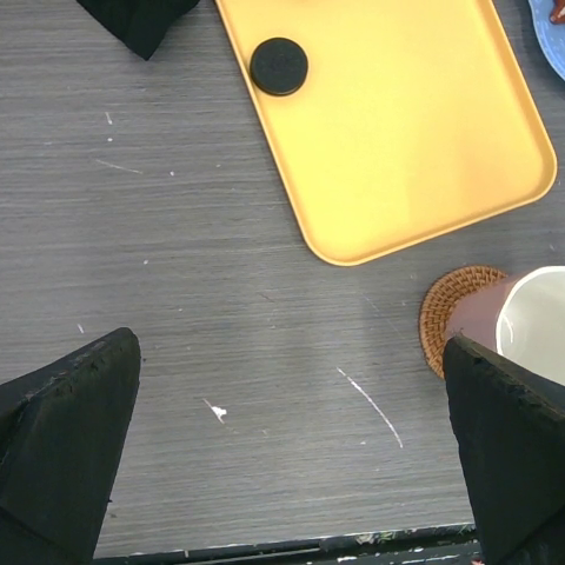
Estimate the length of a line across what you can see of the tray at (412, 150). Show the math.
True size ≈ 22.0 cm
Edges: (267, 140), (510, 52)
Size in pixels = sqrt((510 - 267)^2 + (140 - 52)^2) = 258 px
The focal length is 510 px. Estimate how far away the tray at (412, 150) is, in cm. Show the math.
Depth = focal length * true size / size in pixels = 510 * 22.0 / 258 = 43.5 cm
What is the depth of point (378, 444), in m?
0.392
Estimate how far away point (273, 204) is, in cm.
40.4
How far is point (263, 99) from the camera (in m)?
0.410
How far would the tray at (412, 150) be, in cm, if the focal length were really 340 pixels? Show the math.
Depth = focal length * true size / size in pixels = 340 * 22.0 / 258 = 29.0 cm
